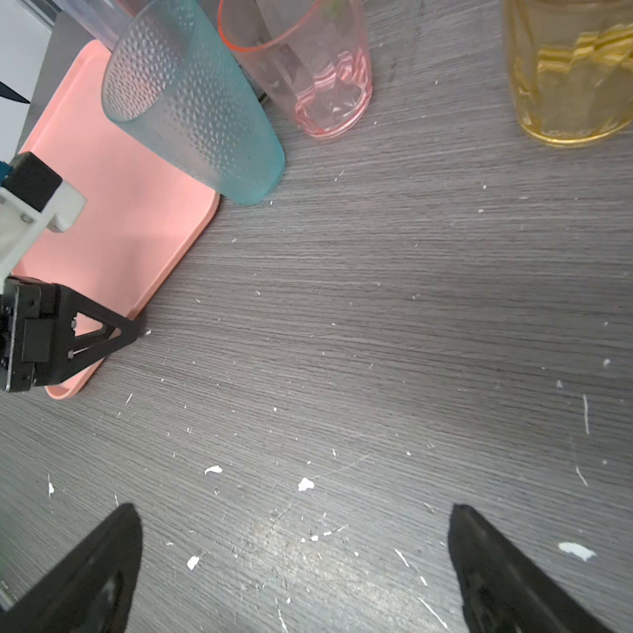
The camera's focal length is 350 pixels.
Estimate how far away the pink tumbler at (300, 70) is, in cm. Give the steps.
Actual size ≈ 8.2 cm
Opposite edges: (245, 70), (371, 70)
Size in the image = 371 - 245 = 126 px
Distance = focal length · actual size / size in the image = 350 · 8.2 / 126 = 22.8 cm
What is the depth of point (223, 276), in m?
0.290
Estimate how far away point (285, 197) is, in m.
0.279
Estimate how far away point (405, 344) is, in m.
0.210
